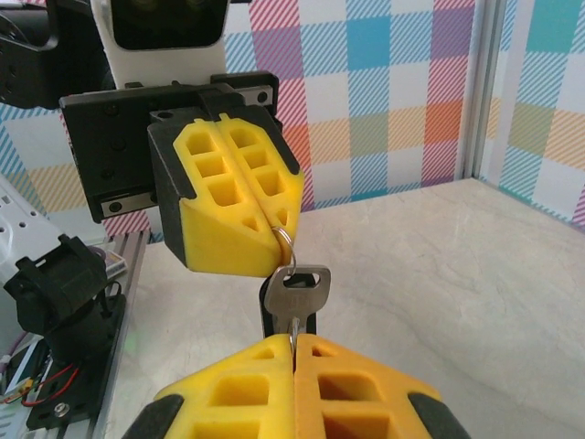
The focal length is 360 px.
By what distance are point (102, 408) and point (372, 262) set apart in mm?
400

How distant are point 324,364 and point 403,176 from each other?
804mm

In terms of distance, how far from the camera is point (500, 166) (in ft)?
2.498

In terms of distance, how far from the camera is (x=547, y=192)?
2.173ft

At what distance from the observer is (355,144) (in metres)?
0.759

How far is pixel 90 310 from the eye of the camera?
41.7 cm

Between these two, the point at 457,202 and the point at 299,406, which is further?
the point at 457,202

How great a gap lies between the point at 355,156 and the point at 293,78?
212 mm

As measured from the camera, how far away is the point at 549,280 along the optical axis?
18.92 inches

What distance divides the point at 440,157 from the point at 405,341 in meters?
0.541

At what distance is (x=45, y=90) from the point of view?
21.1 cm

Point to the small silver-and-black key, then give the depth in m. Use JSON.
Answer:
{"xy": [300, 285], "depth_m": 0.126}

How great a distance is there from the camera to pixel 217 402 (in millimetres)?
68

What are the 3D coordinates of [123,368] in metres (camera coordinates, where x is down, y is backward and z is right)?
(0.176, -0.426, -0.196)

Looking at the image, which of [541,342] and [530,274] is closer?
[541,342]

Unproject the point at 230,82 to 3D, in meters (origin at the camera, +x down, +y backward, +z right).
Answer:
(-0.068, -0.176, -0.028)

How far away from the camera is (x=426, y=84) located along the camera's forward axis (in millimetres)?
738

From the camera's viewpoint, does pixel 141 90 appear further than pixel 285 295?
Yes
